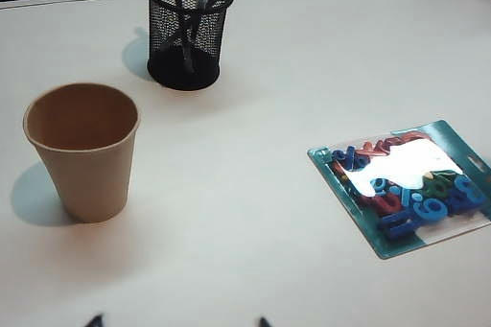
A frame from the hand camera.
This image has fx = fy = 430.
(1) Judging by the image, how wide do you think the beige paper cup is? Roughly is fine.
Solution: 7 cm
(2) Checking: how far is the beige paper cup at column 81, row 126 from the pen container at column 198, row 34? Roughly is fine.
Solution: 16 cm
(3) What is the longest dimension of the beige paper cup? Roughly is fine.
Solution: 10 cm
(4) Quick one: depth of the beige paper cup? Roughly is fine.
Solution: 35 cm
